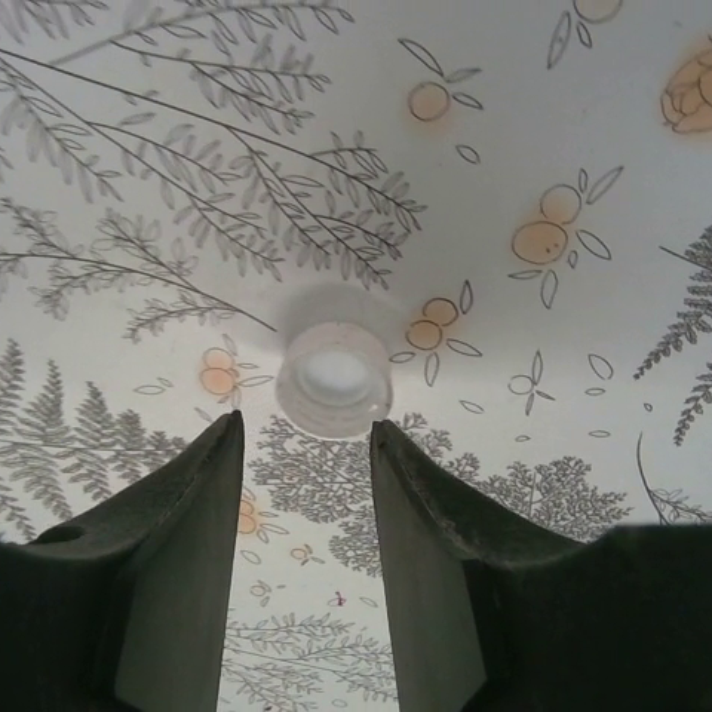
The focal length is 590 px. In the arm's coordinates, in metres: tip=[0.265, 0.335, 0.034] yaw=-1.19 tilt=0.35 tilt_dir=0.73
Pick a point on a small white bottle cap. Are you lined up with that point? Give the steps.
Small white bottle cap: pixel (334, 386)
Spot straight below the gripper: (316, 382)
Error right in the image ~ 0.006 m
Error up in the image ~ -0.001 m
Image right, in the arm's axes = (cos(yaw), sin(yaw)) = (cos(-1.19), sin(-1.19)) = (0.372, -0.928)
Image up, in the arm's axes = (-sin(yaw), cos(yaw)) = (0.928, 0.372)
Move = error right * image right + error up * image up = 0.006 * (0.372, -0.928) + (-0.001) * (0.928, 0.372) = (0.001, -0.006) m
Target = tip + move = (0.265, 0.335) + (0.001, -0.006) = (0.266, 0.329) m
Distance to move = sqrt(0.001**2 + (-0.006)**2) = 0.006 m
Lined up (within 0.02 m)? 0.006 < 0.02, so yes
